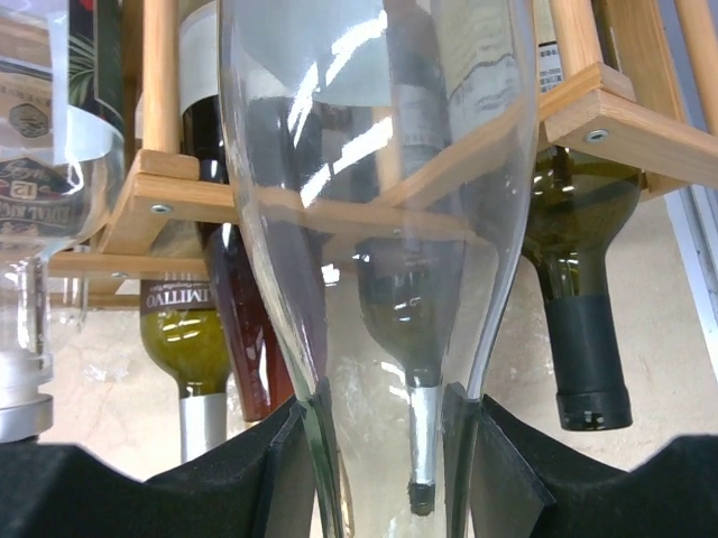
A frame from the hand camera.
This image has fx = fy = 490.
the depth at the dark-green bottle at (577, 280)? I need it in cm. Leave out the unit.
20.5

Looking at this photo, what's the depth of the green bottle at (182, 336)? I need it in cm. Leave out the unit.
31.0

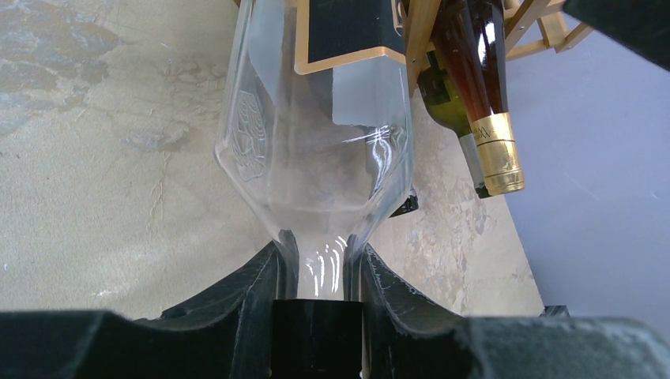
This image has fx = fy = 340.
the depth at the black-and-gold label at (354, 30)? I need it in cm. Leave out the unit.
11.1

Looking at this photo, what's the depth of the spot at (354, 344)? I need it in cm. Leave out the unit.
10.1

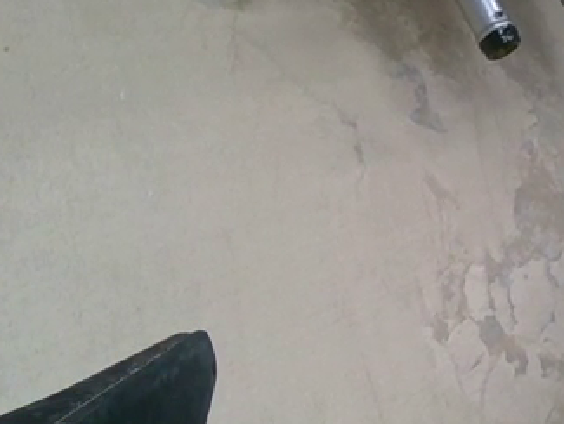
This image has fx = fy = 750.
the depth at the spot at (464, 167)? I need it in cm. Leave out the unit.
55.1

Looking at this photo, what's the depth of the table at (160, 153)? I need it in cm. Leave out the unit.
42.5

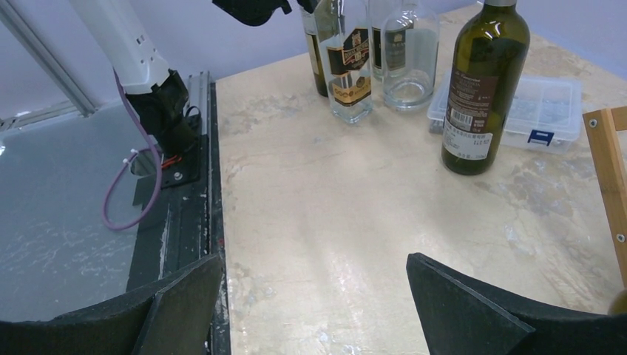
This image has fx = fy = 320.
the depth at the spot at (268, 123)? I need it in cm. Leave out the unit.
63.7

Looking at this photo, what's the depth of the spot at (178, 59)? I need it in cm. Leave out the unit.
78.1

